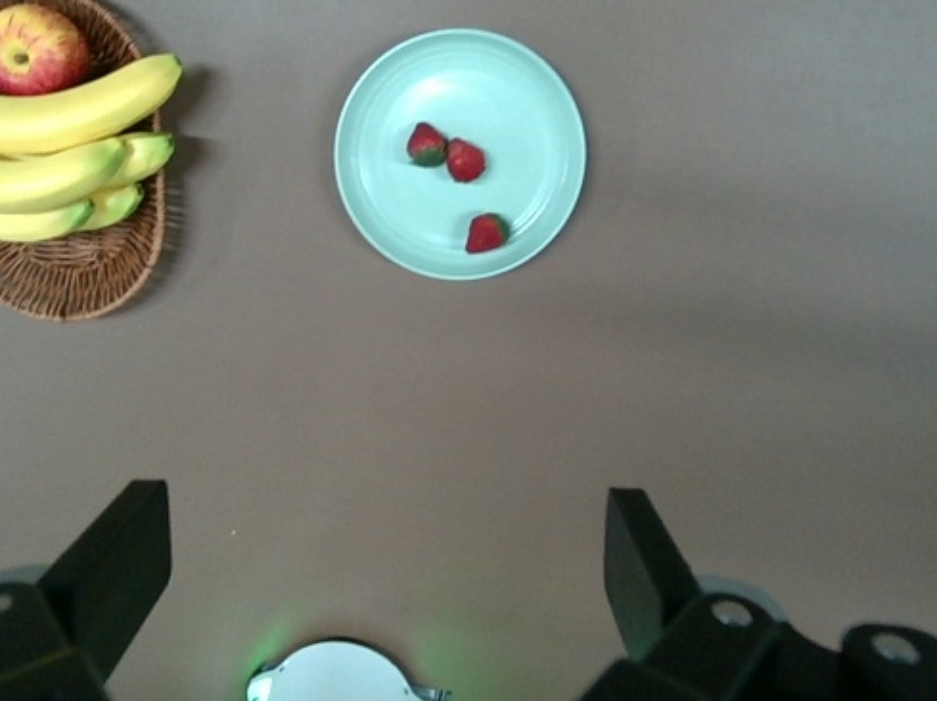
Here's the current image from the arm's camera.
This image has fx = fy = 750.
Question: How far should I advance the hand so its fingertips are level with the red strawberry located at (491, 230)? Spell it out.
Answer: Four hundred thirty-eight millimetres.

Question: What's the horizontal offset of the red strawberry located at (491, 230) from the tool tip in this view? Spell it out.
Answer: Right fifty-five millimetres.

